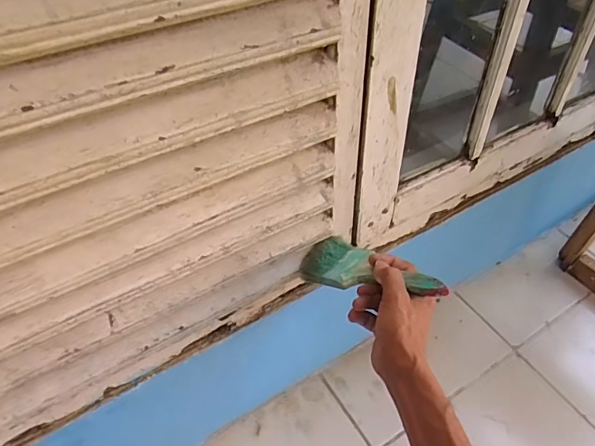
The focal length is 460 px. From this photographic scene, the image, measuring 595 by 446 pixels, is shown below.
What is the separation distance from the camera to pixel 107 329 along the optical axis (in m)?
0.476

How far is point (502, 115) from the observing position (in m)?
0.939

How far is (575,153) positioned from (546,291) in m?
0.278

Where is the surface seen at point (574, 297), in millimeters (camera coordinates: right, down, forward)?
(550, 149, 886)

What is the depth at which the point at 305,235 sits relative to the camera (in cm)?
55.6

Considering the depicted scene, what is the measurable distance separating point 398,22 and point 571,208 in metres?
0.777

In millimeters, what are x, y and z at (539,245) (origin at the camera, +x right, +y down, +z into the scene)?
(529, 49, 982)

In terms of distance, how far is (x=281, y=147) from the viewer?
0.439m

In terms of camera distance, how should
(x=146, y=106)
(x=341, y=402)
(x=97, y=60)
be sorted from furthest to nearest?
(x=341, y=402)
(x=146, y=106)
(x=97, y=60)

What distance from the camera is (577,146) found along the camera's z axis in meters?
0.850

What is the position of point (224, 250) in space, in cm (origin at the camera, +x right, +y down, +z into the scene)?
(-7.7, 2.9, 49.1)

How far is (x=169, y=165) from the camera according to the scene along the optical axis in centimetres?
40.1

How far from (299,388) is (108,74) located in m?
0.626

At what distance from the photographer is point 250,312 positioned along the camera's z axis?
1.952 ft

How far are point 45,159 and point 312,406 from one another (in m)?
0.584

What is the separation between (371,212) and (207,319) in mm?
243

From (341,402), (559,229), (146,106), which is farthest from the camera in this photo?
(559,229)

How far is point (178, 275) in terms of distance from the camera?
18.86 inches

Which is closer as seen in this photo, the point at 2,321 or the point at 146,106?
the point at 146,106

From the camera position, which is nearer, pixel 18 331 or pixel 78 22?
pixel 78 22

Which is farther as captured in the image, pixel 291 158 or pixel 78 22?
pixel 291 158

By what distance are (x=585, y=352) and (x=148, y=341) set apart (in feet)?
2.511

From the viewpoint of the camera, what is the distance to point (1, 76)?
297 millimetres
